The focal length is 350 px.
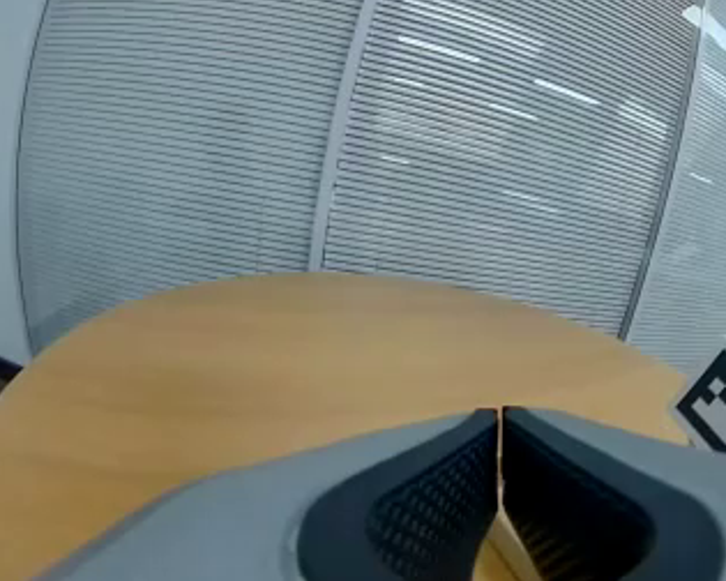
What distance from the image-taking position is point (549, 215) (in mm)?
914

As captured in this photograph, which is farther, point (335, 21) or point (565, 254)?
point (565, 254)

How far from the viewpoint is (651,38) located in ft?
2.188

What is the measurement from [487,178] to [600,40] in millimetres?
585

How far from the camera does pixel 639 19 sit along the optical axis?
65.3 cm

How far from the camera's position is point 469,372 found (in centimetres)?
50.9

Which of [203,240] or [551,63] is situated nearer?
[551,63]

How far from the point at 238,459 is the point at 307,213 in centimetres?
74.2

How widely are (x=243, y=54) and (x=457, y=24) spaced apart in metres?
0.583

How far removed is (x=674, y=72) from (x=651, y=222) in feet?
1.824

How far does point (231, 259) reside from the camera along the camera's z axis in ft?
3.430

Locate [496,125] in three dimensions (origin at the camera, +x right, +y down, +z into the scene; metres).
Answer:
(0.344, -0.460, 0.845)

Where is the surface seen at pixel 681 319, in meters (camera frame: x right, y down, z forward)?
(1.214, 0.164, 0.986)

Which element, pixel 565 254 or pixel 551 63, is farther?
pixel 565 254

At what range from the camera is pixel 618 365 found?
1.726ft

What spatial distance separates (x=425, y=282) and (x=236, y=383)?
590 mm

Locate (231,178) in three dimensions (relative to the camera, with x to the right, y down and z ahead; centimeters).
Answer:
(-36.8, -28.8, 96.9)

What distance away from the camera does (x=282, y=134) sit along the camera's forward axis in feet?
3.014

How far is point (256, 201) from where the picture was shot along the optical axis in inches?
38.75

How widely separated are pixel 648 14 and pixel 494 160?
76.8 centimetres

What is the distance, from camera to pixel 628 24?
668mm
